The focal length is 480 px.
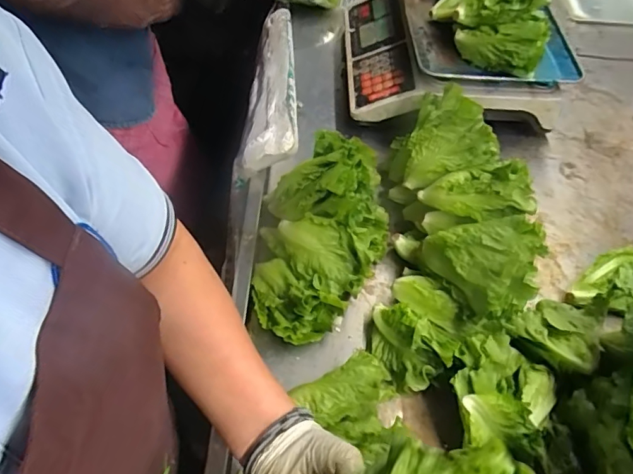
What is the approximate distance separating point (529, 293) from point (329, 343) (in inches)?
8.62

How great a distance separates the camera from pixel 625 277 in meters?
0.458

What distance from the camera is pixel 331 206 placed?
0.528 meters

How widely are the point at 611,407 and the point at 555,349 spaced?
0.251 feet

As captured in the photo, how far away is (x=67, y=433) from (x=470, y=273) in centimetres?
39.1

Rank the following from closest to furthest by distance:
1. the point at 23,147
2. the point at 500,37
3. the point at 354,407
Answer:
the point at 23,147 < the point at 354,407 < the point at 500,37

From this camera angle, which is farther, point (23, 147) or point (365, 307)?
point (365, 307)

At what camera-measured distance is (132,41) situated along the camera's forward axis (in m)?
0.700

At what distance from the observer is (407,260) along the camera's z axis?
1.949 feet

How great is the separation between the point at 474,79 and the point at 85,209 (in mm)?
574

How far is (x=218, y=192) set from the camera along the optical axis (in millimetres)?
1381

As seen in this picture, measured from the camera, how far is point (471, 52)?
2.257ft

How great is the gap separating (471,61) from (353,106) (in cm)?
18.1

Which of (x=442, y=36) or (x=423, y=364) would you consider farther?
(x=442, y=36)

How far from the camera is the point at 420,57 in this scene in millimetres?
711

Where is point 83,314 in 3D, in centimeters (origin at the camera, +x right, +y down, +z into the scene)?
(-11.4, 3.8, 23.3)

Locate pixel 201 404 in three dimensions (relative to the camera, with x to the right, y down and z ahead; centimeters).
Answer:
(-9.2, 13.5, 38.2)

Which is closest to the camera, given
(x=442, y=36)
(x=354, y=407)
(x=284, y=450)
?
(x=284, y=450)

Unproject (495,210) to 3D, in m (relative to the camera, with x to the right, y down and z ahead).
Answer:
(0.199, -0.030, 0.529)

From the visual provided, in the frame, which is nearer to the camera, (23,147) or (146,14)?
(23,147)

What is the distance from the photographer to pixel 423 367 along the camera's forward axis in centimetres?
47.9

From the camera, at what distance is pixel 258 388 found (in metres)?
0.379

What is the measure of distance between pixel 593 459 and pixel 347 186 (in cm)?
34.7
